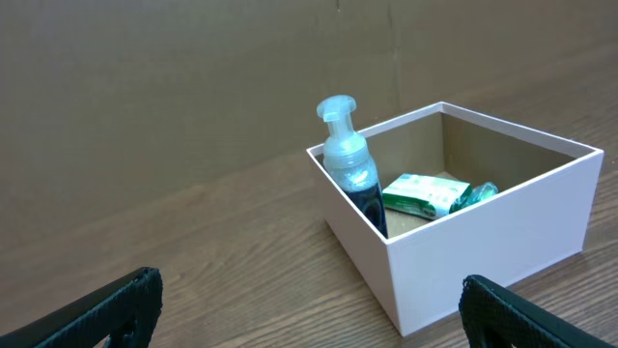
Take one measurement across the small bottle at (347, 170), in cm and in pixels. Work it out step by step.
True span ≈ 4.1 cm
Edge pixels: (331, 176), (373, 162)
Span in the image = sqrt((373 - 331)^2 + (176 - 162)^2) = 44 px
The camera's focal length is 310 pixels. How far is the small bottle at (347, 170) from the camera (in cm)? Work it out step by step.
Depth = focal length * true span / span in the image = 310 * 4.1 / 44 = 28.9 cm
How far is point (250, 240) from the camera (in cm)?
41.3
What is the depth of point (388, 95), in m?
0.645
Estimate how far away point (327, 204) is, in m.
0.348
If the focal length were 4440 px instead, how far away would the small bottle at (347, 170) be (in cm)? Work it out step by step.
Depth = focal length * true span / span in the image = 4440 * 4.1 / 44 = 413.7 cm
